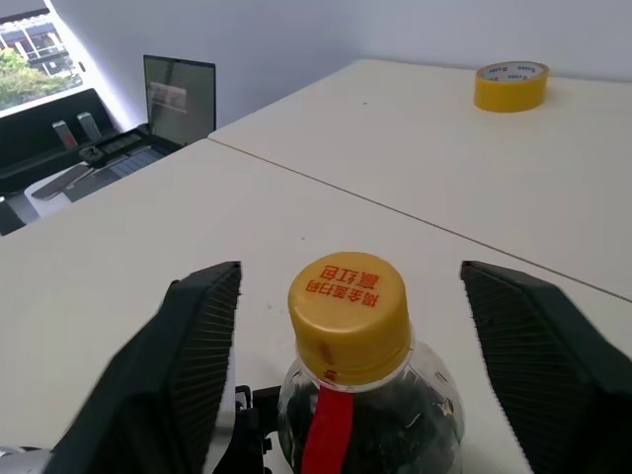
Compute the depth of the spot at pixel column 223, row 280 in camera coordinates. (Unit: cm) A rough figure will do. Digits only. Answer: 9
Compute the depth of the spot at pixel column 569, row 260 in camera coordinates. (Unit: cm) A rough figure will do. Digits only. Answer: 29
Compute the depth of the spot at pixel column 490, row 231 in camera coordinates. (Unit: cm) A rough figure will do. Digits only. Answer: 33
